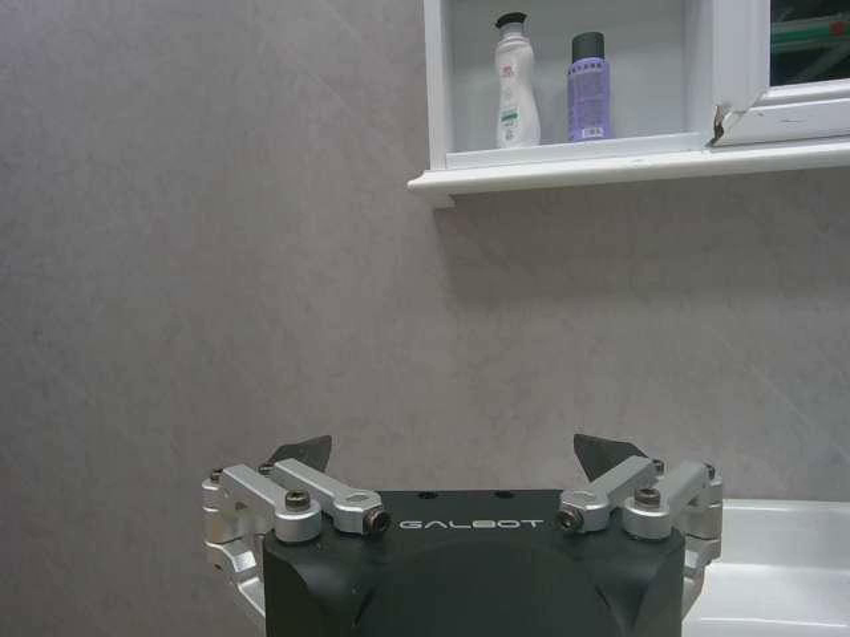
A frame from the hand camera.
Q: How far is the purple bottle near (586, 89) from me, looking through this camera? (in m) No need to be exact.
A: Around 0.55 metres.
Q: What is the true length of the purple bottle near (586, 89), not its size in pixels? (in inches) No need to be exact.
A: Around 5 inches.
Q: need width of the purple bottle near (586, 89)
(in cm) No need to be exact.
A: Around 4 centimetres.
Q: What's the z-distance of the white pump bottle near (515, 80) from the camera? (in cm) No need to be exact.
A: Around 56 centimetres.
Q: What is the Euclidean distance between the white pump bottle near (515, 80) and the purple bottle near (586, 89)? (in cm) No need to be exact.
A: Around 8 centimetres.
